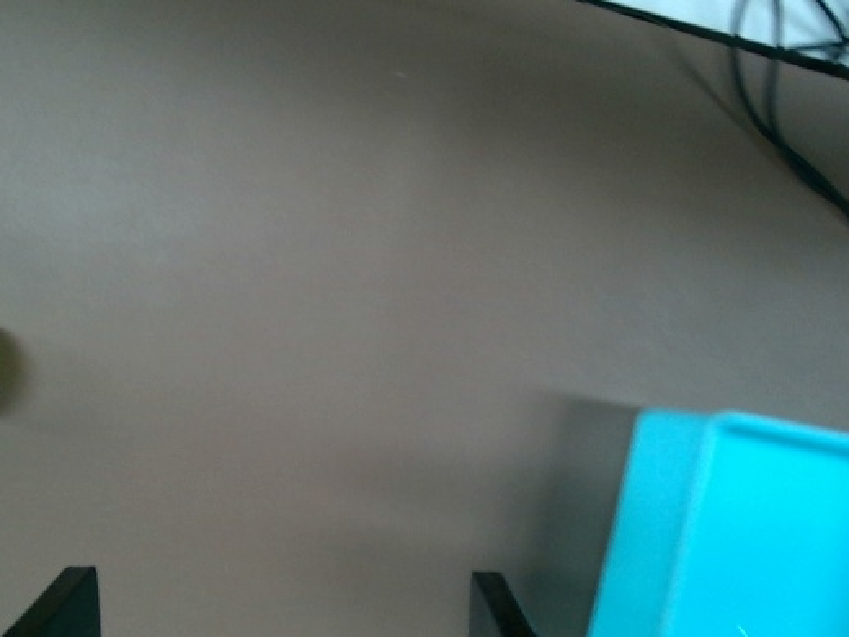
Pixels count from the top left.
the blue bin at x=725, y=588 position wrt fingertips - right by 303 millimeters, down by 146 millimeters, forward by 279 millimeters
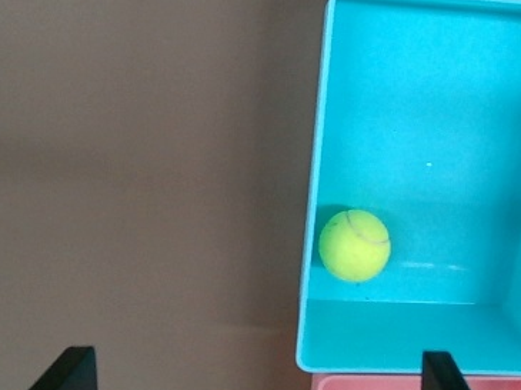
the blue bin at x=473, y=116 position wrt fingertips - right by 175 millimeters, up by 61 millimeters, forward by 359 millimeters
